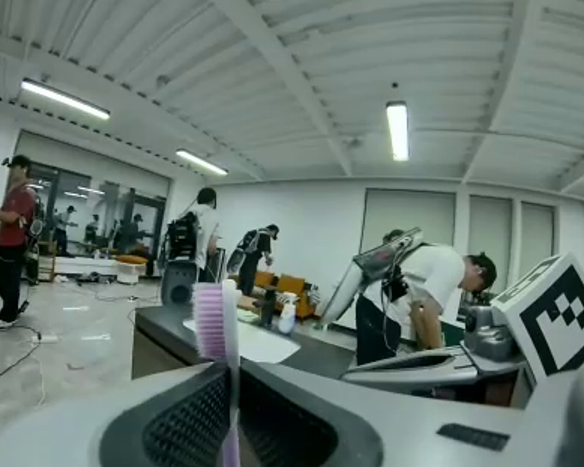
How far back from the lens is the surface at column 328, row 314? 1.243 metres
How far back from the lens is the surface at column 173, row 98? 2.428 metres
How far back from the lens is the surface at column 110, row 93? 1.964 metres
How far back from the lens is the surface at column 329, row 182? 4.596 metres
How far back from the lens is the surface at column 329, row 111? 2.702 metres
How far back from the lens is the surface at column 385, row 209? 4.169 metres
